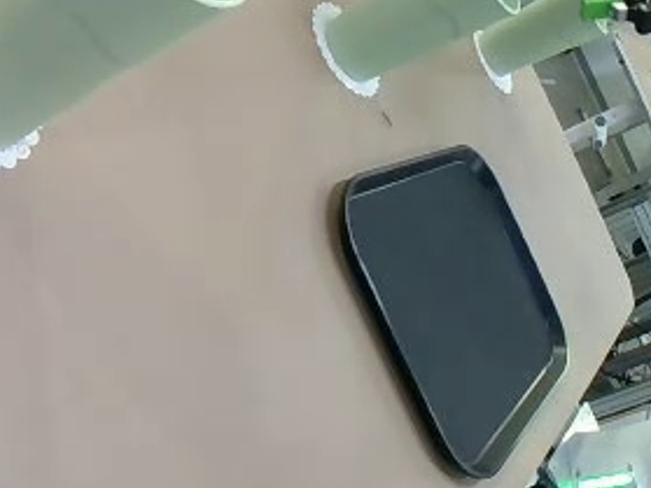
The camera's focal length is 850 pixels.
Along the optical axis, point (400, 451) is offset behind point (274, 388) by 8.0 cm.
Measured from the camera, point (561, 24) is 100.6 cm away.
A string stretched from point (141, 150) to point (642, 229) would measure 248.1 cm.
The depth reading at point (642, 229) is 268.3 cm.
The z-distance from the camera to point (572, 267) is 106.2 cm.
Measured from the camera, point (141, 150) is 49.3 cm away.
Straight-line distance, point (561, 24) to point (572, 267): 31.4 cm.
